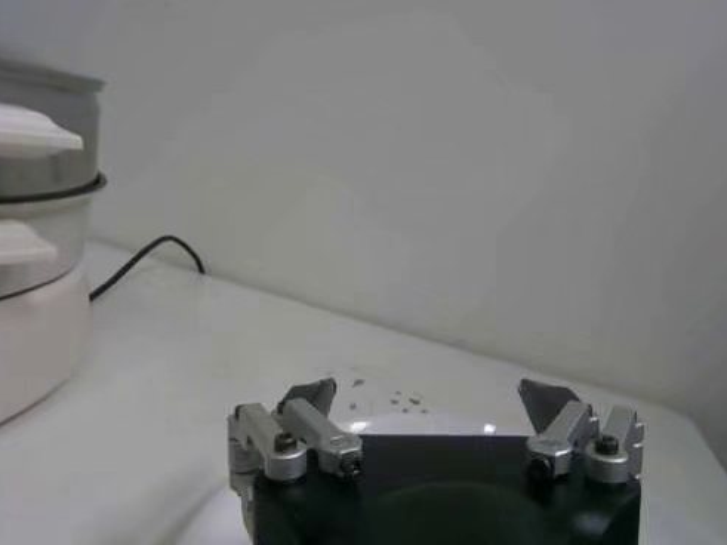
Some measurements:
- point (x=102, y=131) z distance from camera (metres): 0.709
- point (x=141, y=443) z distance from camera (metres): 0.338
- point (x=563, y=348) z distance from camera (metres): 0.550
